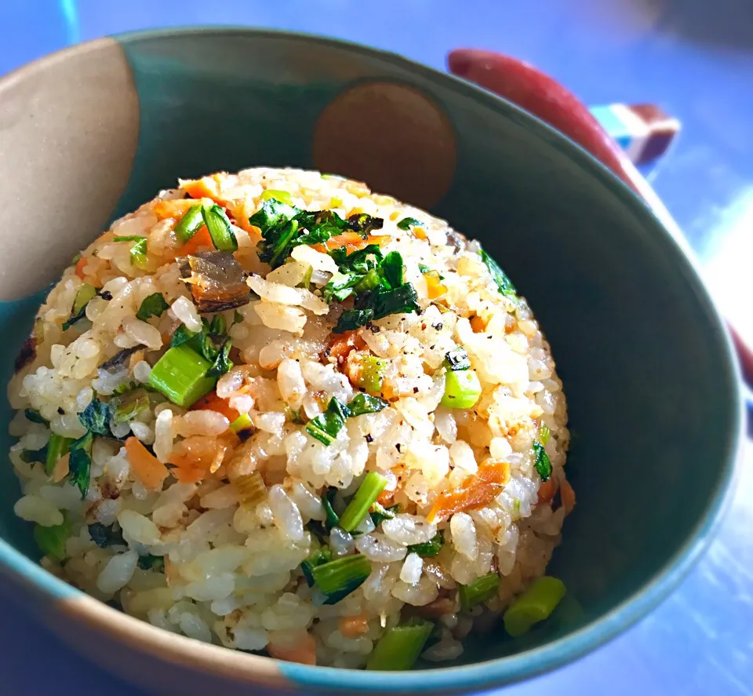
The mound of fried rice at 267,470 is approximately 10 cm in width.
